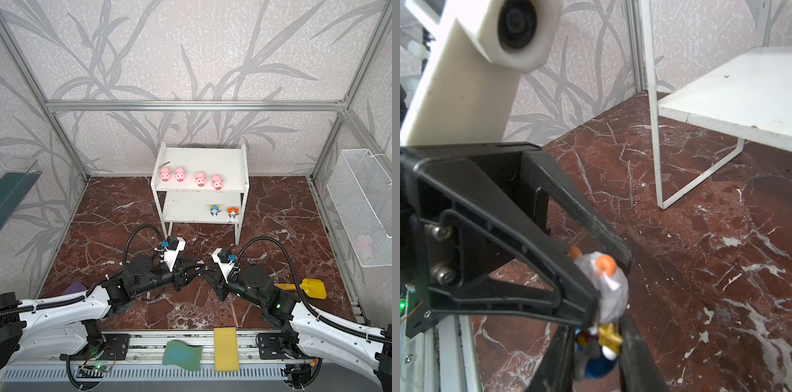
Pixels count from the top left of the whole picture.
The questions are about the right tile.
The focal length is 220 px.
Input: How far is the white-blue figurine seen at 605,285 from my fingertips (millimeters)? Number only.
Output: 25
